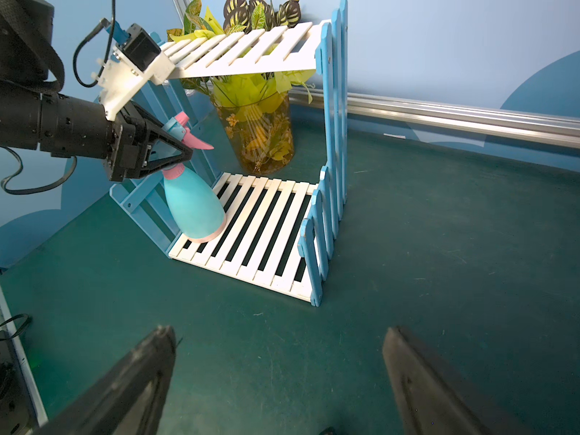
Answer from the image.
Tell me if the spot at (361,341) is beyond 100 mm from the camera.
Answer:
yep
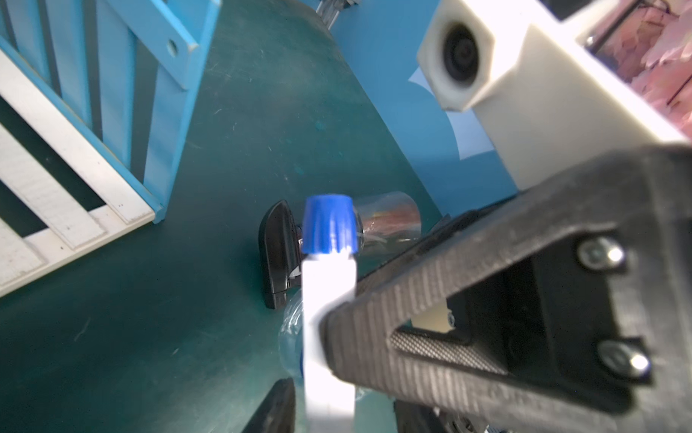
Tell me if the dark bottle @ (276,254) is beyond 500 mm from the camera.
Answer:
nope
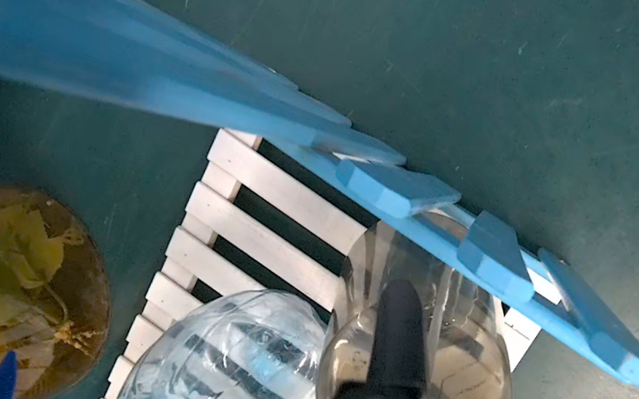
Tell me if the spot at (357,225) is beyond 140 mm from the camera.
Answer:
yep
